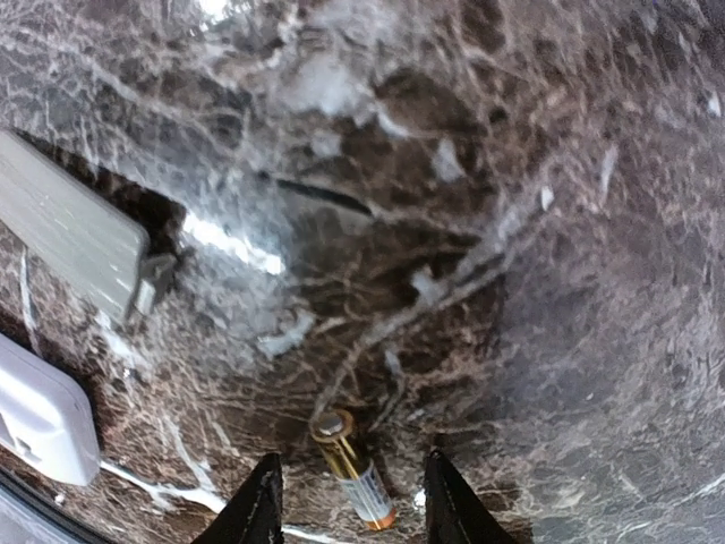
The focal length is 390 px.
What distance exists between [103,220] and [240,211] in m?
0.027

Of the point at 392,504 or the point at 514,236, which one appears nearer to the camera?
the point at 514,236

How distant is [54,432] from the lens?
0.081 m

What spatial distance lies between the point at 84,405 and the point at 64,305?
0.102 ft

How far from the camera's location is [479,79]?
5.5 centimetres

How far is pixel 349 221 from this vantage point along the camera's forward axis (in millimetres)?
68

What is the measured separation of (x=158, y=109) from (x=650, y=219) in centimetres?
9.8

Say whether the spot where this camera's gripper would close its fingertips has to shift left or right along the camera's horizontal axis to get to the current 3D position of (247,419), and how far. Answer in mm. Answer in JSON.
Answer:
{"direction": "left", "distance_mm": 27}

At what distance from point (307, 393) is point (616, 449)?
0.302 ft

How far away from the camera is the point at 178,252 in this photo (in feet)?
0.242

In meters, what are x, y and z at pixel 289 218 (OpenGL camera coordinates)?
(-0.011, 0.010, -0.069)

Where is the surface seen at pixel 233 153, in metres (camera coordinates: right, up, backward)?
(-0.021, 0.021, -0.064)

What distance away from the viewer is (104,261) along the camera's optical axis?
6.6 centimetres

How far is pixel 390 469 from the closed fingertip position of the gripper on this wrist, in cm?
1.0

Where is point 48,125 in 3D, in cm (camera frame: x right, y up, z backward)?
(-6.8, 3.3, -6.4)

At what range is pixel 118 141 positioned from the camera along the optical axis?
6.5cm

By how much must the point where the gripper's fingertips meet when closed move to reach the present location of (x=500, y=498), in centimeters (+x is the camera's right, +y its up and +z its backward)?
(4.5, -1.7, -0.6)

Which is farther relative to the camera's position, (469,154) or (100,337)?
(100,337)

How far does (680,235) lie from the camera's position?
0.201ft

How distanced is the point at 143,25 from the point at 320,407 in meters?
0.090

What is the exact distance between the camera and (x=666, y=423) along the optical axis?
0.083 meters

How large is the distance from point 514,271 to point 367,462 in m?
0.058

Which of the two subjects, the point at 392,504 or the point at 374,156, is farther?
the point at 392,504

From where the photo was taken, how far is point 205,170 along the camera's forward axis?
0.217 feet

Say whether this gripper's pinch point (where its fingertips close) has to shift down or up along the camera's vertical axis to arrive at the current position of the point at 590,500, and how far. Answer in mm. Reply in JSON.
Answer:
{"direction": "down", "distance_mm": 26}
